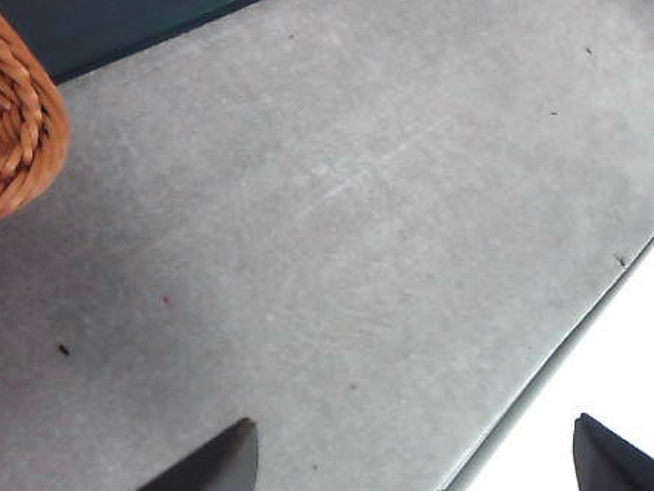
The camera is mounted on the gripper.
the basket @ [2, 124] depth (from camera) - 22.7 centimeters
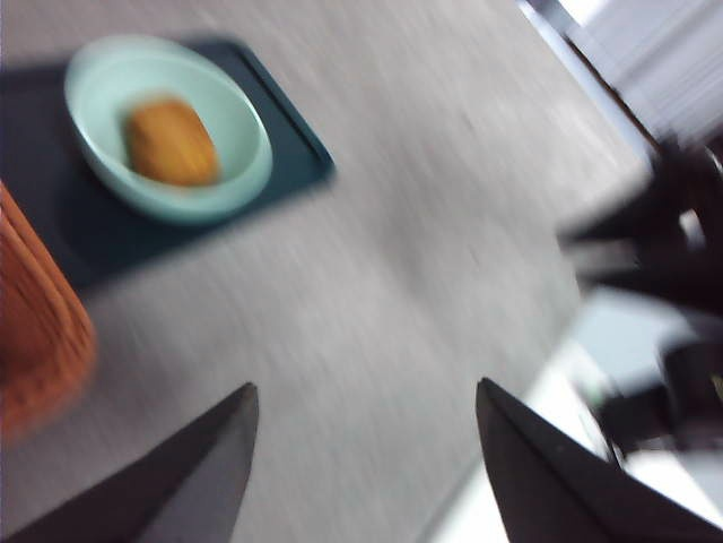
the bowl @ [119, 72] depth (from camera) - 35.3 centimeters
